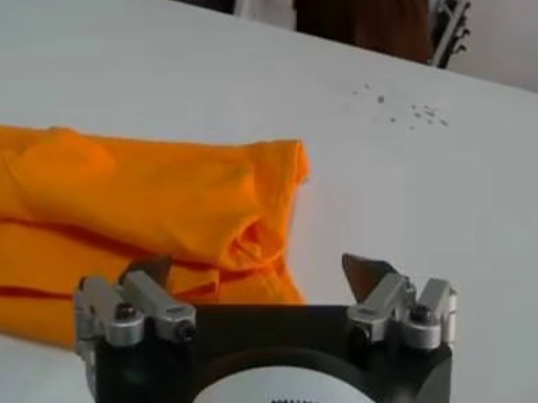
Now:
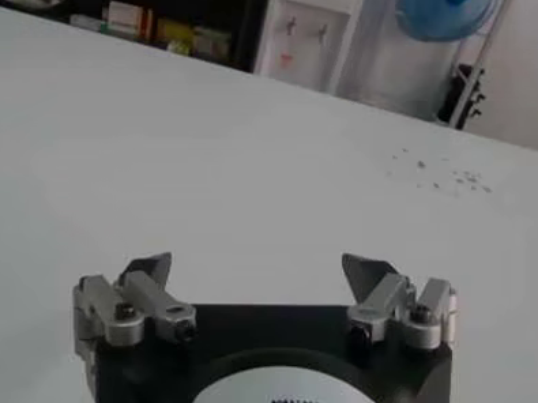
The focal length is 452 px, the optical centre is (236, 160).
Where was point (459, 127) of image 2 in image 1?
[442, 64]
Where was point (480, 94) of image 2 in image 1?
[465, 29]
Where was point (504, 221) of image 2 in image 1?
[457, 153]
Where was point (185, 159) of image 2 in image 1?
[142, 100]
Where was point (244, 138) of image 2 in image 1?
[204, 77]
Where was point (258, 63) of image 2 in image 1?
[239, 2]
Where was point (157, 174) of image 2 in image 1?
[111, 116]
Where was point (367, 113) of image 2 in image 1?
[334, 50]
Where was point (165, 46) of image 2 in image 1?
out of view
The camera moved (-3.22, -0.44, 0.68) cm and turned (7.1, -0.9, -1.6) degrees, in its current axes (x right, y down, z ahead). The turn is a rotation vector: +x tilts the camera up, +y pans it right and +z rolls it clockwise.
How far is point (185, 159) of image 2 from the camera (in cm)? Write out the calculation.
In image 1: (142, 100)
Lens distortion: small
With the camera's turn undone = (142, 100) rotated by (-7.1, 0.9, 1.6) degrees = (151, 154)
Shift in x = 151 − 185 = -34 px
Pixels from centre = 151 − 236 = -85 px
Depth = (focal length × move right − pixels from centre × move ahead) / shift = (452 × (-3.22) − (-85) × 0.68) / (-34) = (-1455.44 − (-57.8)) / (-34) = -1397.64 / (-34) = 41.1 cm
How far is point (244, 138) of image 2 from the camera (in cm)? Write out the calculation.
In image 1: (204, 77)
Lens distortion: small
With the camera's turn undone = (204, 77) rotated by (-7.1, 0.9, 1.6) degrees = (213, 133)
Shift in x = 213 − 244 = -31 px
Pixels from centre = 213 − 236 = -23 px
Depth = (focal length × move right − pixels from centre × move ahead) / shift = (452 × (-3.22) − (-23) × 0.68) / (-31) = (-1455.44 − (-15.64)) / (-31) = -1439.8 / (-31) = 46.4 cm
